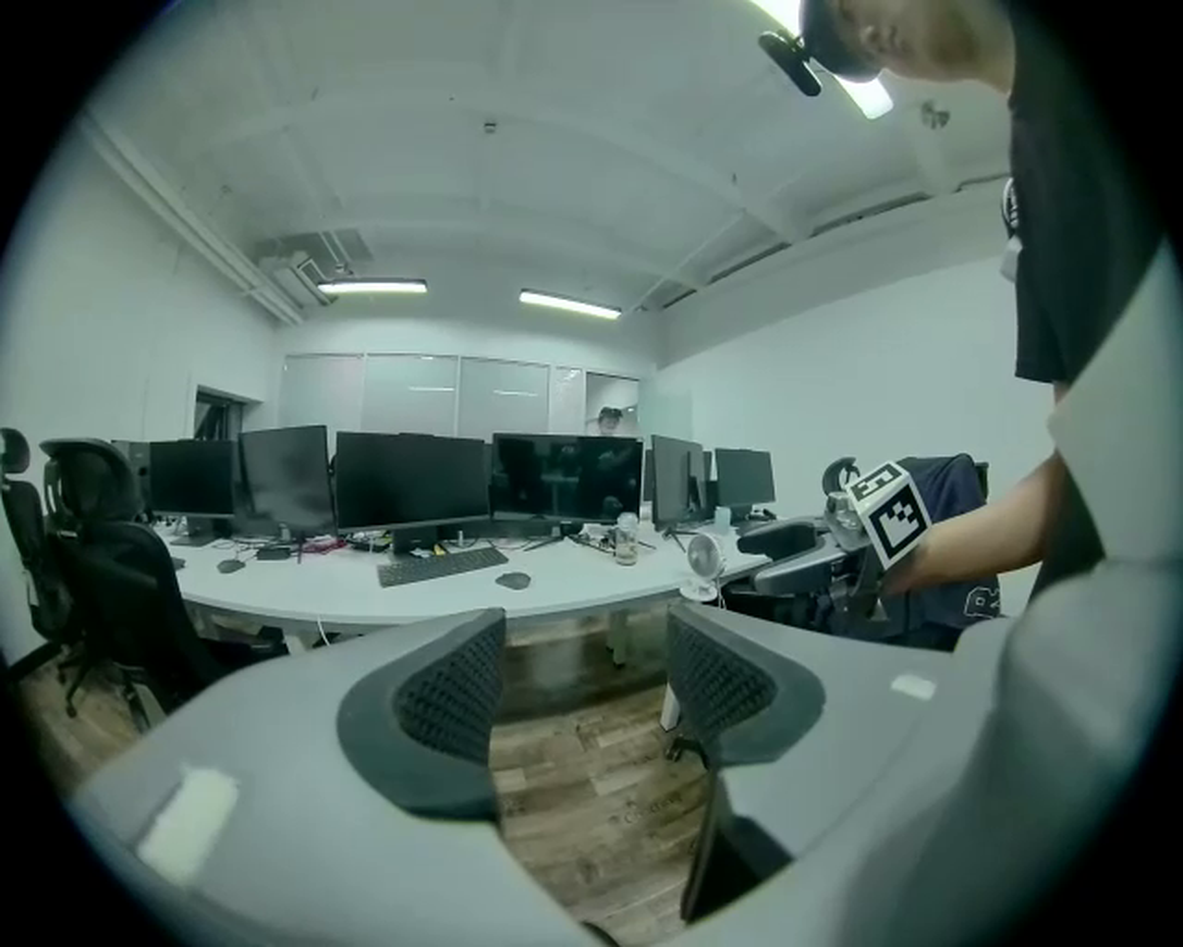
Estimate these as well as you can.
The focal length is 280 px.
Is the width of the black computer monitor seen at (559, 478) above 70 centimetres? no
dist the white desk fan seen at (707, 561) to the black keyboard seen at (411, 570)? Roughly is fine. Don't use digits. ninety centimetres
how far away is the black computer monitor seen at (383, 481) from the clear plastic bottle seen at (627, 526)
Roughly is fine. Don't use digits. eighty-four centimetres
